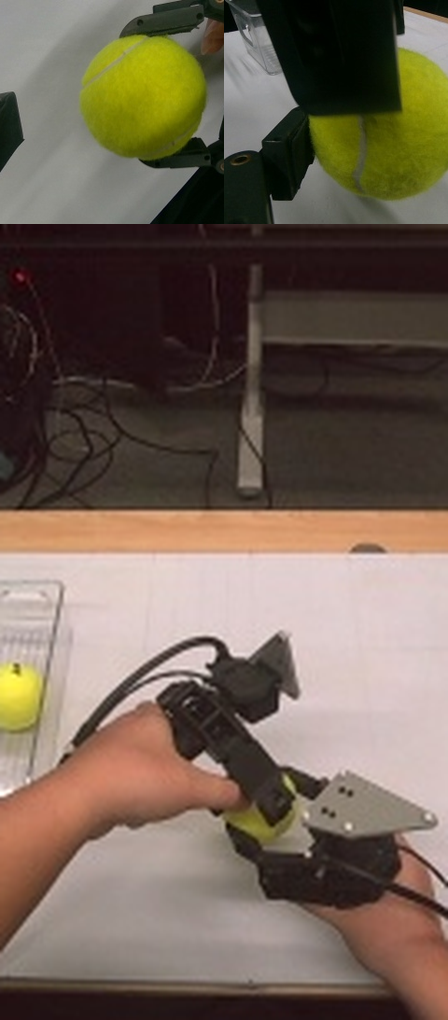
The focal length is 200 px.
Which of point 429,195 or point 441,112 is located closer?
point 441,112

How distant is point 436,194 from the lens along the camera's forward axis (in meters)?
0.132

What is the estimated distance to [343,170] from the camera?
0.062 m

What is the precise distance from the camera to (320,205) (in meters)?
0.136

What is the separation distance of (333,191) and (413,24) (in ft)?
1.221

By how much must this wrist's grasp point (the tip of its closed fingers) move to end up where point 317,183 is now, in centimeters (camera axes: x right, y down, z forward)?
(-3.8, 4.3, 3.9)

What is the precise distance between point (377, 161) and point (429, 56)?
27.8cm

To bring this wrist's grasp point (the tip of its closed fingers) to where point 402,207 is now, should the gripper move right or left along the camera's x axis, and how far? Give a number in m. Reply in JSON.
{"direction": "right", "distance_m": 0.019}

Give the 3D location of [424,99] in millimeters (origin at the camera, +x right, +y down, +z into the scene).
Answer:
(24, -3, 52)

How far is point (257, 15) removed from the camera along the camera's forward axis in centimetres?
22.9

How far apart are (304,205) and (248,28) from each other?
8.01 inches

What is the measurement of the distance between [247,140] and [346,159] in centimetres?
14.7

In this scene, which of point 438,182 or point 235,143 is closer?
point 438,182

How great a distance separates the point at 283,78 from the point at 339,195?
168 mm

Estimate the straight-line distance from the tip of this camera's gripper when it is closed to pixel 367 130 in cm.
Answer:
5.7

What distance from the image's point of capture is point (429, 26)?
38.0cm

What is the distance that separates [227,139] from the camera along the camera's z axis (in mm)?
188

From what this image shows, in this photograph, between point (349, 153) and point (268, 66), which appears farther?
point (268, 66)

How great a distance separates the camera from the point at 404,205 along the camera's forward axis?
0.129 meters

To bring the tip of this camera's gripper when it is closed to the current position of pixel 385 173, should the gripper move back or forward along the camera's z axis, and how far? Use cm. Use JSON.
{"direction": "back", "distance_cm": 5.3}

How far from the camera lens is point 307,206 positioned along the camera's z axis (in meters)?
0.137

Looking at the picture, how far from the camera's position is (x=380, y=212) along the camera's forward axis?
0.128 m

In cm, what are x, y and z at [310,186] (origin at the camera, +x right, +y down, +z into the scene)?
(-1.8, 5.3, 14.8)

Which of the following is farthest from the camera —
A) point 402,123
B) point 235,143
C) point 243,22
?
point 243,22

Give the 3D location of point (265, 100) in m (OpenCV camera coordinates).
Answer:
(-0.074, -0.012, 0.227)

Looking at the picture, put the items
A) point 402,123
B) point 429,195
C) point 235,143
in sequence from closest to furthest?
point 402,123 → point 429,195 → point 235,143
